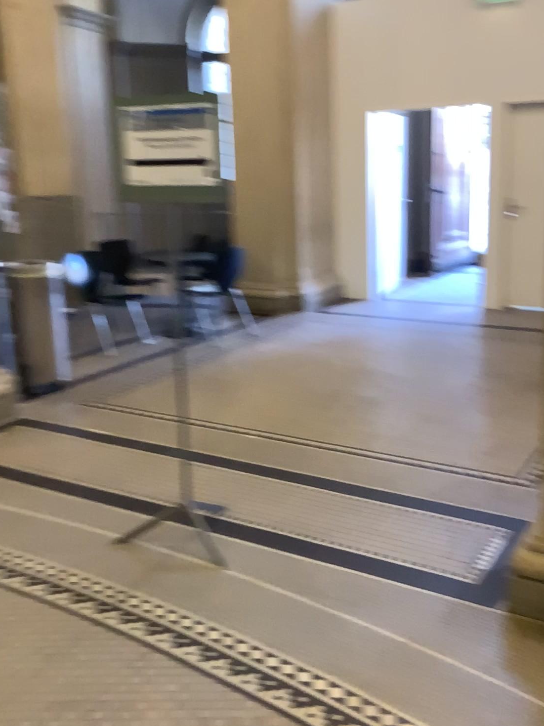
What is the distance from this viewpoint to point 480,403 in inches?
191

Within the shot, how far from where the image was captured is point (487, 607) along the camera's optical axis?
2.81m

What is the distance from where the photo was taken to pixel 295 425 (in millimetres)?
4708

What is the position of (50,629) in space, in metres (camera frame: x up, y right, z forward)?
(-0.91, -0.75, 2.79)

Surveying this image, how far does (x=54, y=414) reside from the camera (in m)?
5.00

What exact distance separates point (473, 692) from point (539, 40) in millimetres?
1969

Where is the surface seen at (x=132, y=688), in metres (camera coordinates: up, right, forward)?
(-0.98, -0.42, 2.47)

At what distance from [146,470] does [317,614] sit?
5.22 feet

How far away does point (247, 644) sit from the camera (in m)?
2.66

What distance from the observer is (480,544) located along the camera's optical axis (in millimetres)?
3231

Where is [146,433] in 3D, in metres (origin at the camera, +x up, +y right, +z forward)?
(-0.41, -0.73, 4.67)

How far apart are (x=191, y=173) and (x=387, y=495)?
174 cm

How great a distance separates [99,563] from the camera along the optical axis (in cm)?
322

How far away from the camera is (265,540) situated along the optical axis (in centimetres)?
334

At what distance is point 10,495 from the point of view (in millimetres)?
3885
